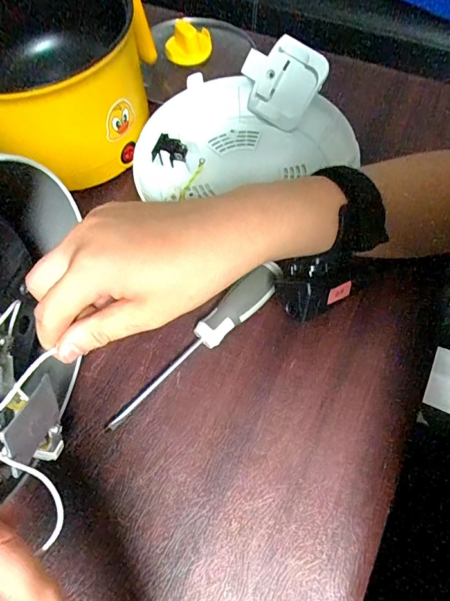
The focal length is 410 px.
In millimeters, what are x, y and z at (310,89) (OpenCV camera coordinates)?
(86, -214, 413)

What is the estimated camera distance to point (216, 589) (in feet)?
0.87

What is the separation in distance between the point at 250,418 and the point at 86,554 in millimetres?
144

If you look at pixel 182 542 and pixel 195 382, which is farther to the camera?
pixel 195 382

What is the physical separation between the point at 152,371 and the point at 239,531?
13.1 centimetres

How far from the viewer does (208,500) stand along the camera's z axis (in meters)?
0.29

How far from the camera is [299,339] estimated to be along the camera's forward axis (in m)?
0.33

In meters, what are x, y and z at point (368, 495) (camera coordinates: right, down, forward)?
(0.100, 0.136, 0.285)

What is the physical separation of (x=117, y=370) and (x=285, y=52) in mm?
352

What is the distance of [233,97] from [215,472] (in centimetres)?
36.5

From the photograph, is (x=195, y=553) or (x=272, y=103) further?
(x=272, y=103)

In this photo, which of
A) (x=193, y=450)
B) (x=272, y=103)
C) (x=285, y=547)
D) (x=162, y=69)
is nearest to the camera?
(x=285, y=547)

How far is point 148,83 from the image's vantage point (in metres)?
0.51

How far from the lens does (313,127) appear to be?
42.2 cm

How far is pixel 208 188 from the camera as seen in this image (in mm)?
399

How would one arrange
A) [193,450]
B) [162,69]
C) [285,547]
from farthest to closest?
[162,69]
[193,450]
[285,547]

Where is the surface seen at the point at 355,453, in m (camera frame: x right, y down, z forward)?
(0.095, 0.111, 0.297)

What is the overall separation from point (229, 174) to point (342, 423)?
25.7 cm

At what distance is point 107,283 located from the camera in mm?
204

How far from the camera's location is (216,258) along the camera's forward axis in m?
0.21

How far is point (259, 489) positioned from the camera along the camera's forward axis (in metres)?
0.29

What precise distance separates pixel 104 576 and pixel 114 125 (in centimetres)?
35.6
